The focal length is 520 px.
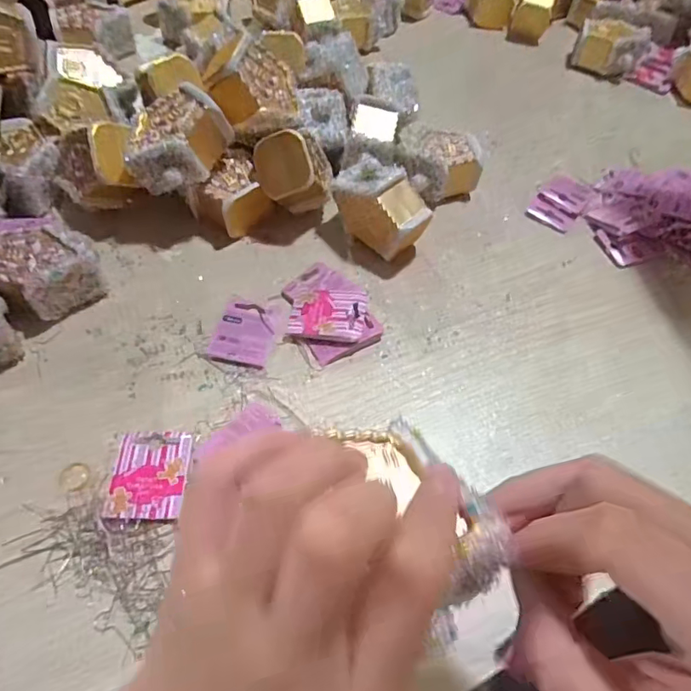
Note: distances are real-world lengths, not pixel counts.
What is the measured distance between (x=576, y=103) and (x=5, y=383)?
65.5 cm

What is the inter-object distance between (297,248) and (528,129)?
0.32 meters

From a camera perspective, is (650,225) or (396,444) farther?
(650,225)

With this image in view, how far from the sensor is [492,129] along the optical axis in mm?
579

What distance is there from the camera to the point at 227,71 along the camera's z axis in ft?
1.33

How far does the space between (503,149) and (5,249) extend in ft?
1.58

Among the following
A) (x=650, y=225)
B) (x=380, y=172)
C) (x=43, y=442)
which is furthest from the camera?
(x=650, y=225)

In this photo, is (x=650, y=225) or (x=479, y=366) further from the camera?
(x=650, y=225)

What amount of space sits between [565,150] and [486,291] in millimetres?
240

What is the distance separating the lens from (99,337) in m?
0.39

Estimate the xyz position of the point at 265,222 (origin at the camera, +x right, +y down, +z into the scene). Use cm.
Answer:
(-7.3, -11.2, 46.9)

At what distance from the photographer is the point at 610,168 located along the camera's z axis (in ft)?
1.81

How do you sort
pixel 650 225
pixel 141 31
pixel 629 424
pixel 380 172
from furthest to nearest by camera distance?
pixel 141 31, pixel 650 225, pixel 380 172, pixel 629 424

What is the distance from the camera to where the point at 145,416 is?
0.35 m

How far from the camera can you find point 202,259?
1.447 ft

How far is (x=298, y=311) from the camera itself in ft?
1.33

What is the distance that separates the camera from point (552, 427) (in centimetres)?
38.0

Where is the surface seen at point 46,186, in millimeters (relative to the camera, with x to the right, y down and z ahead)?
(-256, -136, 440)

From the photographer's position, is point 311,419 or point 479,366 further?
point 479,366

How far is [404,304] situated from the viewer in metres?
0.43

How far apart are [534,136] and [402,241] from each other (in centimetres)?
26.6

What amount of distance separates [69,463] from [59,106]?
319 millimetres

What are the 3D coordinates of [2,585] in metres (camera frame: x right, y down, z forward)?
(-0.195, 0.137, 0.294)
